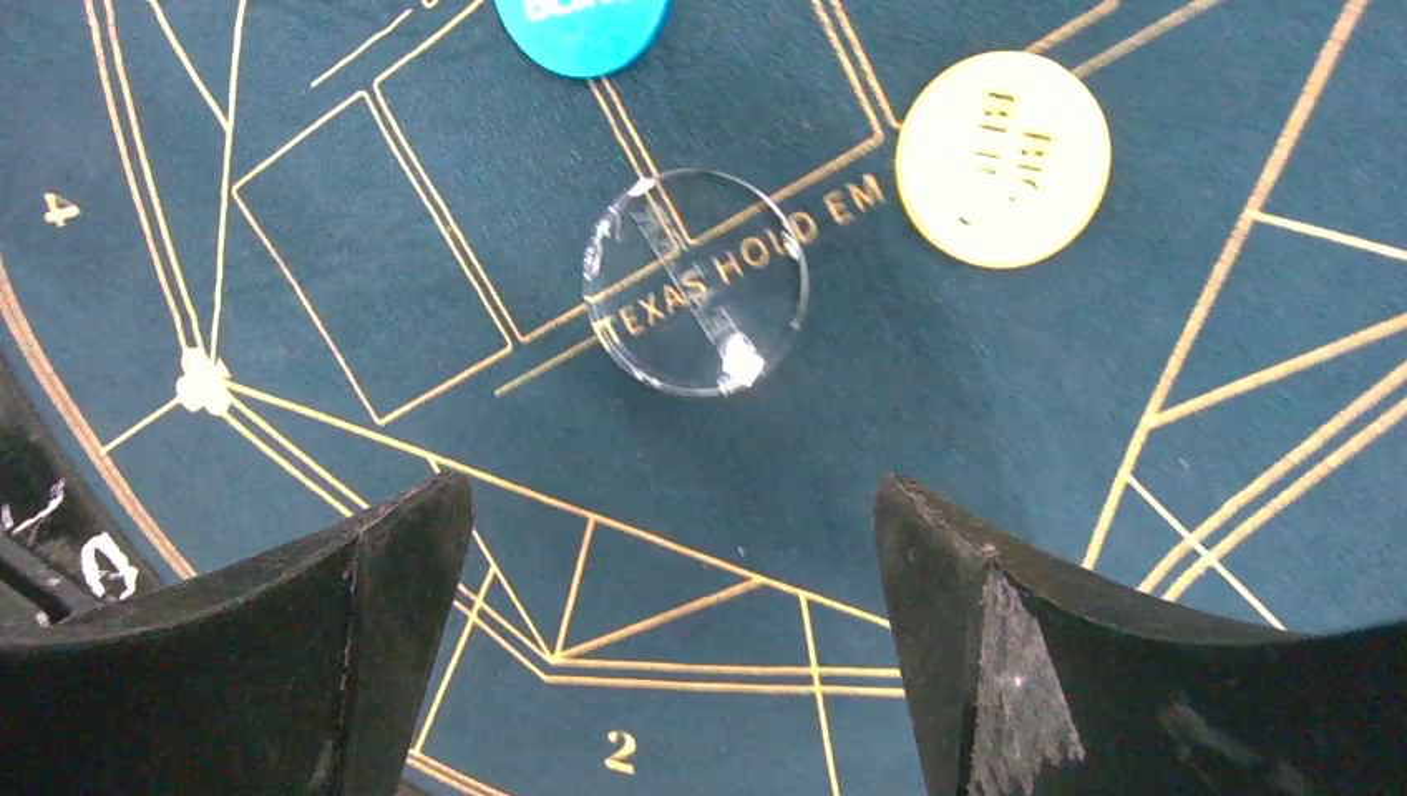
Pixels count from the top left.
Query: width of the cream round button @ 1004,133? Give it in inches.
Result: 2.0 inches
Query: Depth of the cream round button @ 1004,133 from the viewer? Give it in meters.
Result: 0.175 meters
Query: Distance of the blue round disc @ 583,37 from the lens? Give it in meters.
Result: 0.189 meters
